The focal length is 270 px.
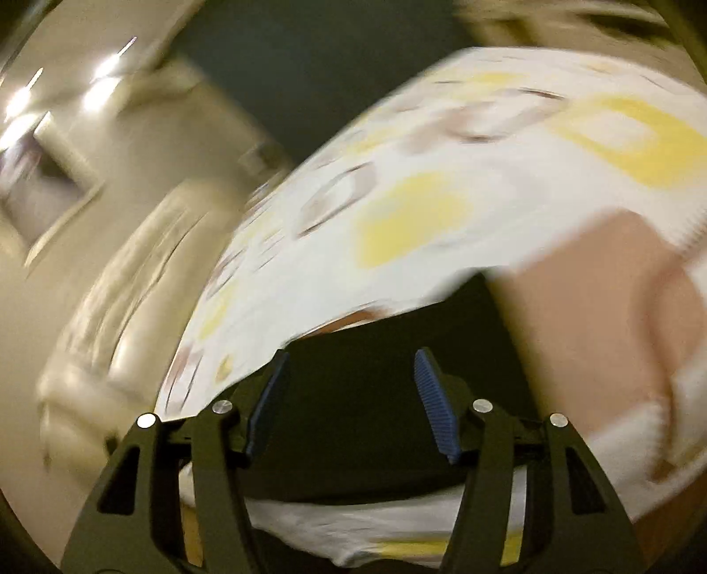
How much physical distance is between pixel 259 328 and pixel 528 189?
1.800 feet

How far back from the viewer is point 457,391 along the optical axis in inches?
3.41

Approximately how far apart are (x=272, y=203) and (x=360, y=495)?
55.02 inches

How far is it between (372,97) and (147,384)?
293.0cm

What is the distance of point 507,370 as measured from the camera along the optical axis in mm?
187

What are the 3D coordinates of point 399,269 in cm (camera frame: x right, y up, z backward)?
(6.1, 2.2, -36.3)

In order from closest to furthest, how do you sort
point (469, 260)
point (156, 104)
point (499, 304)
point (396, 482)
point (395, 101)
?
point (396, 482) → point (499, 304) → point (469, 260) → point (395, 101) → point (156, 104)

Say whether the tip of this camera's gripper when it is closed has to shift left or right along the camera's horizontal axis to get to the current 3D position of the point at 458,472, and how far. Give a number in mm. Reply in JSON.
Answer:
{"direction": "right", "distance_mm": 79}

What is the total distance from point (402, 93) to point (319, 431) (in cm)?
142.8

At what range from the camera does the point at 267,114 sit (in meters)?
2.430

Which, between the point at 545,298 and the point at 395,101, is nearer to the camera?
the point at 545,298

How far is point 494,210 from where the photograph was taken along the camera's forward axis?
0.979 ft

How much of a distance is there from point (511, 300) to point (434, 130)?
51.5cm

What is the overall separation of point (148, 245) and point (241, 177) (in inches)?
59.22

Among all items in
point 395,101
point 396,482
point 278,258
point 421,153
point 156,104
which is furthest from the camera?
point 156,104

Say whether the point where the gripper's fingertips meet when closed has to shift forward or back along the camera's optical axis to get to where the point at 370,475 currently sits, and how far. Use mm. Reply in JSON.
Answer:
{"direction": "forward", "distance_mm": 67}

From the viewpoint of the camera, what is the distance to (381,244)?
425 mm

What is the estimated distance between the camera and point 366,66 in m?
2.043

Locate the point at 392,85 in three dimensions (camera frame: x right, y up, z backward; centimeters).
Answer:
(38.5, 200.2, -217.4)

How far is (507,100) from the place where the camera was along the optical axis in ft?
1.364

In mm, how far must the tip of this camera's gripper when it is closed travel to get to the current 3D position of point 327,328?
268

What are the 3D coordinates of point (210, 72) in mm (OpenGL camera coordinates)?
(-1580, 2356, -1995)

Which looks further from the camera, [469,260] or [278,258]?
[278,258]

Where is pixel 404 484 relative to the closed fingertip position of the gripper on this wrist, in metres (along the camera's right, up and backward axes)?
(0.041, -0.128, -0.049)

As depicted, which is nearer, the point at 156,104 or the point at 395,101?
the point at 395,101

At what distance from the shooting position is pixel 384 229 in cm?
44.7

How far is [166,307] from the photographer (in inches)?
42.85
